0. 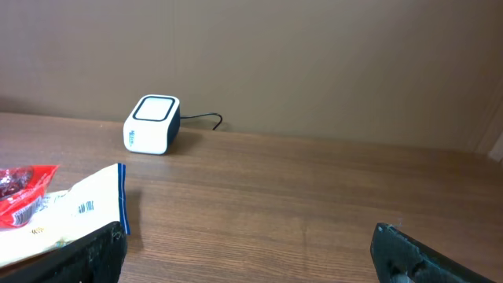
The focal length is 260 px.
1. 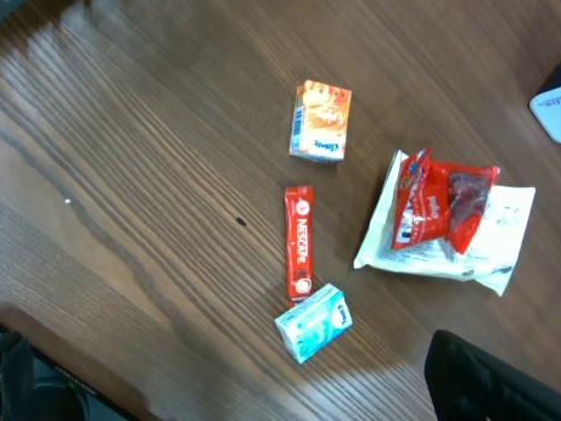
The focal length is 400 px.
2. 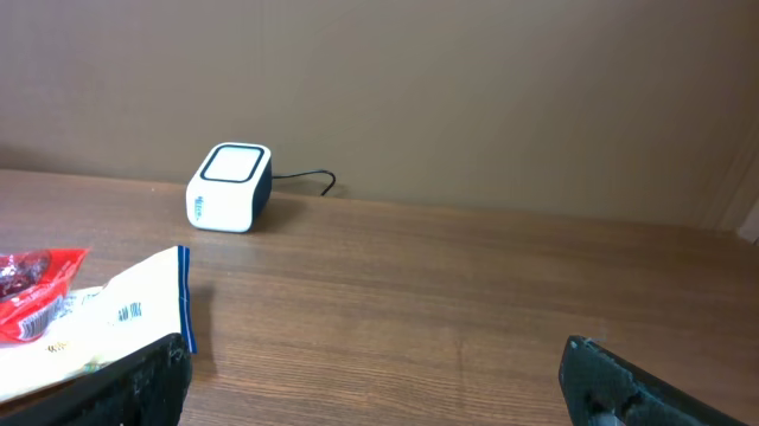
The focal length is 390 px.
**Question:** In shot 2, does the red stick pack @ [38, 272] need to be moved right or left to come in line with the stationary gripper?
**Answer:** right

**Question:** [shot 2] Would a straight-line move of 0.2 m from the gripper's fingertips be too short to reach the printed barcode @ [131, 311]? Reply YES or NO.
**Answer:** YES.

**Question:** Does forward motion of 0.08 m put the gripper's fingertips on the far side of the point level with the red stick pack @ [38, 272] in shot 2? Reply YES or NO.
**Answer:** NO.

